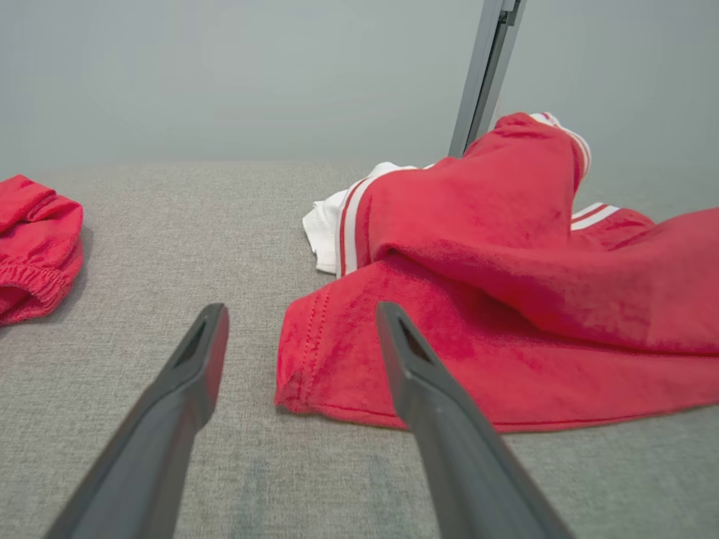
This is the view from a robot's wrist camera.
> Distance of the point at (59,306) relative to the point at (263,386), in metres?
0.137 m
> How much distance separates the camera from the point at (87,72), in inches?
21.9 in
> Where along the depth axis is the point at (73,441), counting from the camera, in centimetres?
14.0 cm
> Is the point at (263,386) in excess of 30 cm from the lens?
No
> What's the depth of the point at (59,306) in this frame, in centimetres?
19.5 cm
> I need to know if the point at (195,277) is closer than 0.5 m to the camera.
Yes
